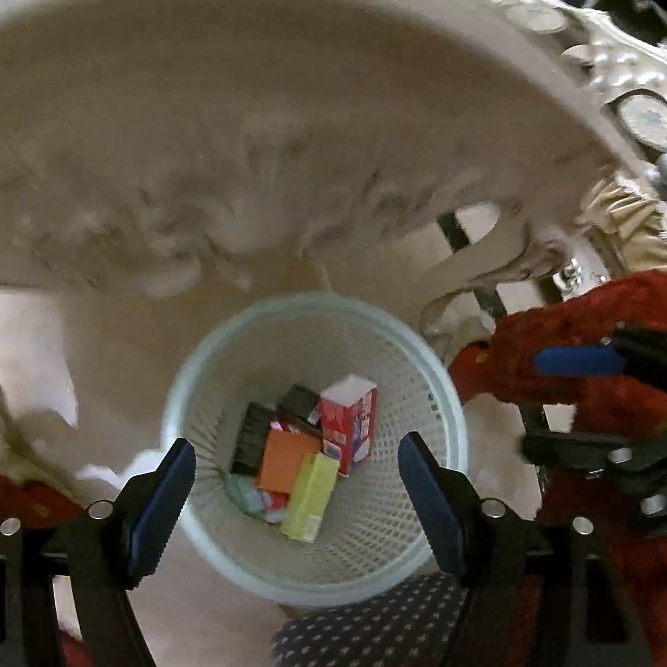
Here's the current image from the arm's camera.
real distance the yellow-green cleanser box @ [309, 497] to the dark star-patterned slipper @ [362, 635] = 0.16 m.
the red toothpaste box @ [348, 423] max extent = 0.11 m.
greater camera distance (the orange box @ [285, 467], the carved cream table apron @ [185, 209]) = The orange box.
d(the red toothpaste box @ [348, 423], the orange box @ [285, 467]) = 0.08 m.
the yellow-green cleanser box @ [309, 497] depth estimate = 0.33 m.
